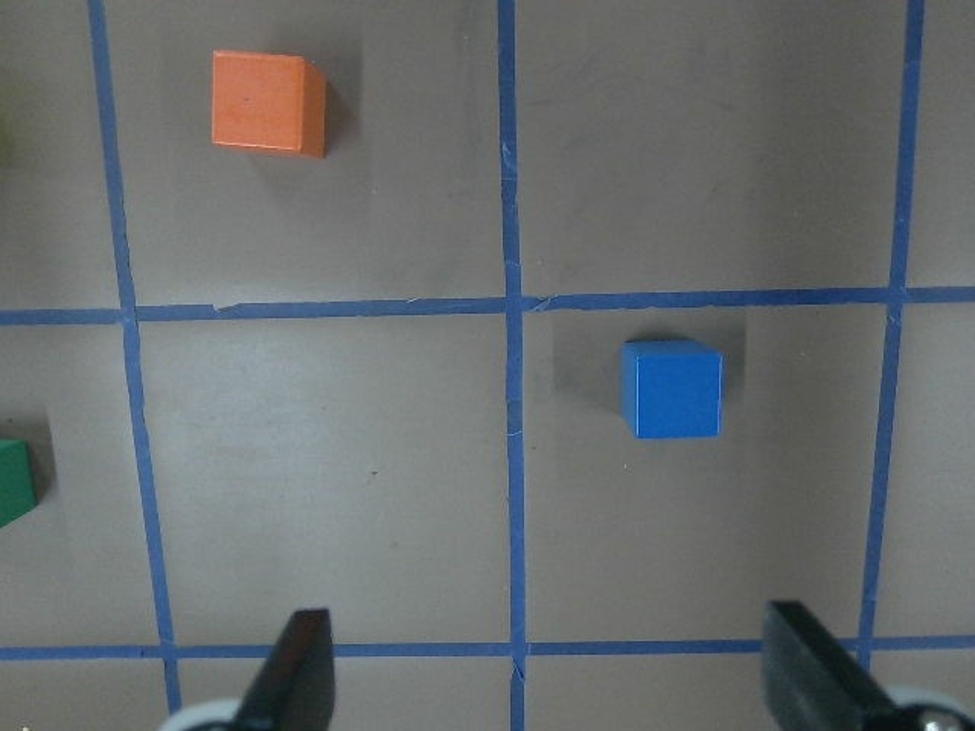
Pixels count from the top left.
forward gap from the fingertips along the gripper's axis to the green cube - 295 mm
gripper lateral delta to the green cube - left by 321 mm
